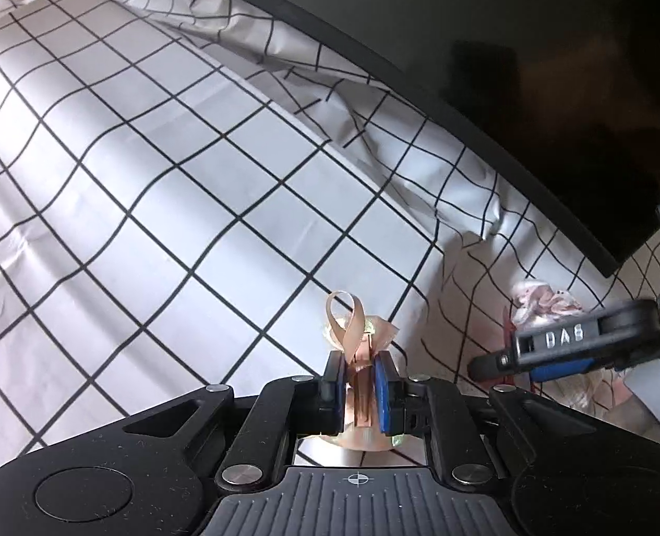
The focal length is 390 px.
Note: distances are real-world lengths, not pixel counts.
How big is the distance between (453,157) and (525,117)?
9.5cm

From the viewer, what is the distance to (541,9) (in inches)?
8.05

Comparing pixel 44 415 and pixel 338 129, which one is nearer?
pixel 44 415

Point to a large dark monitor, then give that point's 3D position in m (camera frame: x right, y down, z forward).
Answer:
(564,79), at (0.171, -0.141, 0.225)

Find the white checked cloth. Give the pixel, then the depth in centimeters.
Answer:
[147, 173], 18.3 centimeters

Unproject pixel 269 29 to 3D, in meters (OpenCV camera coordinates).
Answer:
(-0.054, -0.199, 0.280)

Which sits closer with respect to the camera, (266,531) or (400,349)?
(266,531)

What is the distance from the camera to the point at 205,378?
0.164m

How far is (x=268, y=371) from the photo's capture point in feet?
0.565

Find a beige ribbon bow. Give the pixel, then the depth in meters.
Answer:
[353,335], 0.139 meters

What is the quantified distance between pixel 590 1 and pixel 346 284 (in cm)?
27.3

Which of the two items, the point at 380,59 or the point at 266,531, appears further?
the point at 380,59

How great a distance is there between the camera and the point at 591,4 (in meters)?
0.187

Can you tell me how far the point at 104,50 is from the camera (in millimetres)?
203

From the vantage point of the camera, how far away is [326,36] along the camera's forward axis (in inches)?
10.61

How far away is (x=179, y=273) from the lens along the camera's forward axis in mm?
176

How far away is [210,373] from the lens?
0.165m

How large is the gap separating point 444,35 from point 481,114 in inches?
2.67

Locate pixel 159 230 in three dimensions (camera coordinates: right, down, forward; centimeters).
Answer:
(-8.4, -1.9, 17.9)

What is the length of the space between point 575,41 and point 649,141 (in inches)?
3.92
